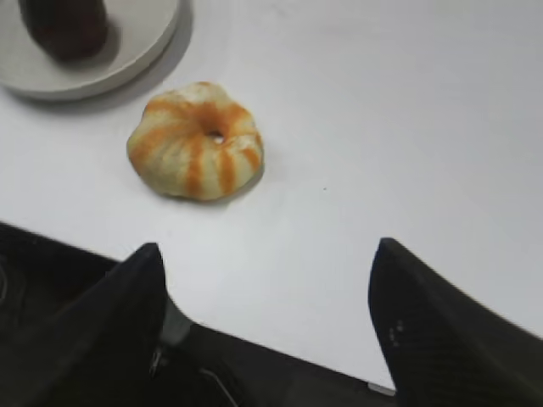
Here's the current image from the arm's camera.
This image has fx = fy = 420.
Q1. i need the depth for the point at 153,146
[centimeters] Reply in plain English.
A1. Along the camera's viewing axis, the point at 153,146 is 31.0 centimeters out.

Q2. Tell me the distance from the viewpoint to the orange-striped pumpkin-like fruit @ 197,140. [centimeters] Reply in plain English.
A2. The orange-striped pumpkin-like fruit @ 197,140 is at a depth of 32.0 centimeters.

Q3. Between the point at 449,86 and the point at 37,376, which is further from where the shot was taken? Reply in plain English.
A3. Depth comparison of the point at 37,376 and the point at 449,86: the farther is the point at 449,86.

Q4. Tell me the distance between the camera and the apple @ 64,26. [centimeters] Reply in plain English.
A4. The depth at the apple @ 64,26 is 35.6 centimeters.

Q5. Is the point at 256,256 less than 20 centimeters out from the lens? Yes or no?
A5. no

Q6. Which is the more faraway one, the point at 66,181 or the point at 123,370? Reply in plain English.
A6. In this photo, of the point at 66,181 and the point at 123,370, the more distant one is the point at 66,181.

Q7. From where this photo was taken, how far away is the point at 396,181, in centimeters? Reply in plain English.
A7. The camera is separated from the point at 396,181 by 34.3 centimeters.

